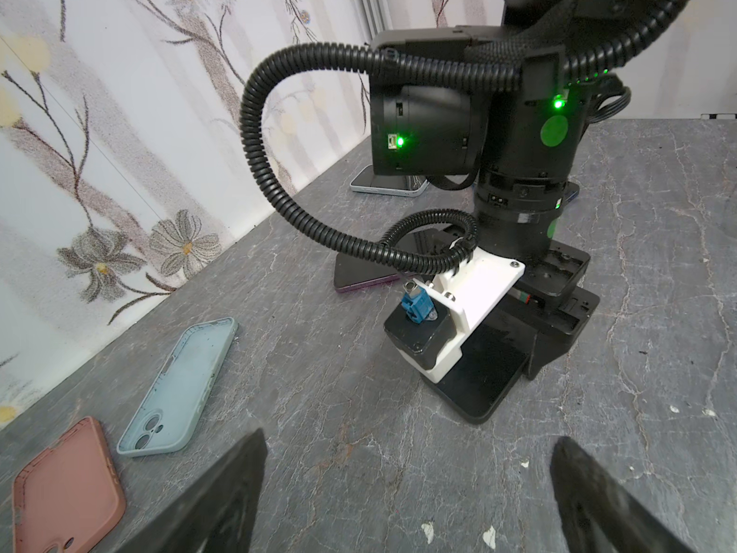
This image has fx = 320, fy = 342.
<question>if the gripper shifts left, is it moving toward the pink case @ (68,492)?</question>
<answer>Yes.</answer>
<question>Would the fingertips end up beyond the light blue case @ (162,426) if the gripper moved forward exactly 0.3 metres?</question>
<answer>Yes.</answer>
<question>What lateral direction should the gripper take to retreat from the light blue case @ (162,426)?</question>
<answer>Right.</answer>
